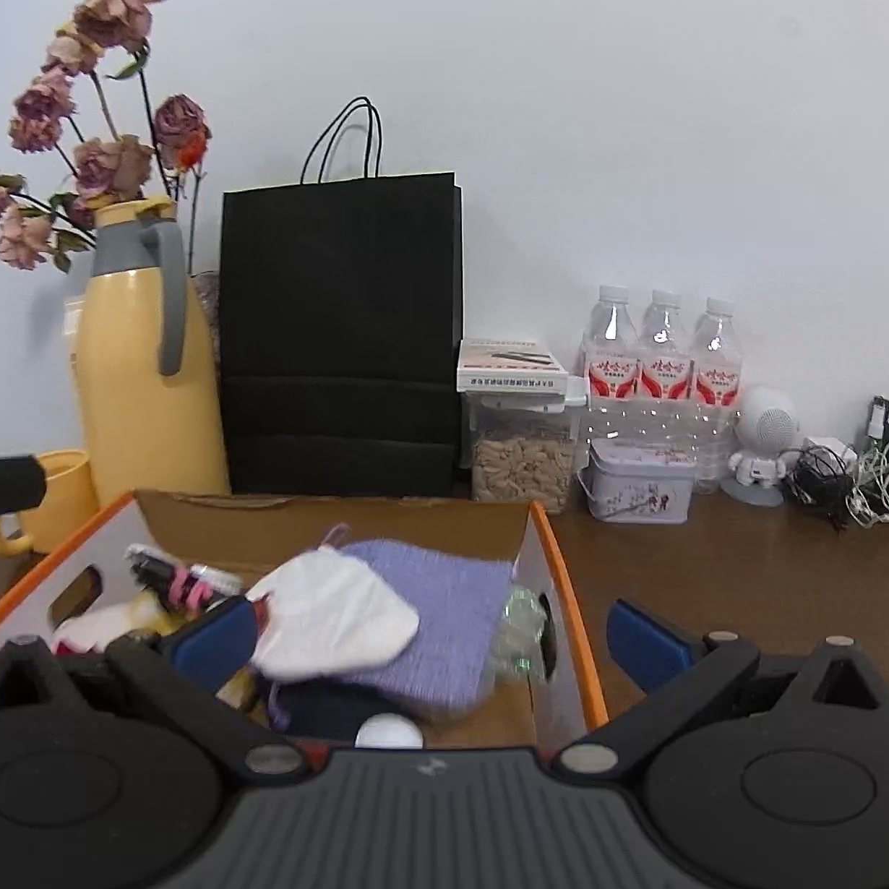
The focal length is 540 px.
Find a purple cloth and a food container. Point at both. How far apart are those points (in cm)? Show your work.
Purple cloth: at (459, 597), depth ≈ 27.3 cm
Food container: at (523, 437), depth ≈ 50.8 cm
Gap in the image plane ≈ 12.2 cm
Depth gap = 50.8 - 27.3 = 23.5 cm
Total distance = √(gap in the image plane² + depth gap²) = √(12.2² + 23.5²) = 26.5 cm
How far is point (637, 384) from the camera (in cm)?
55.2
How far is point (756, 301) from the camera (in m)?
0.54
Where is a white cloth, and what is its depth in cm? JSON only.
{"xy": [334, 616], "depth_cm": 24.5}
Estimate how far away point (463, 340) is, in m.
0.59
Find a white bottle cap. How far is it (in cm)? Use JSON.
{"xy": [611, 293], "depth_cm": 53.6}
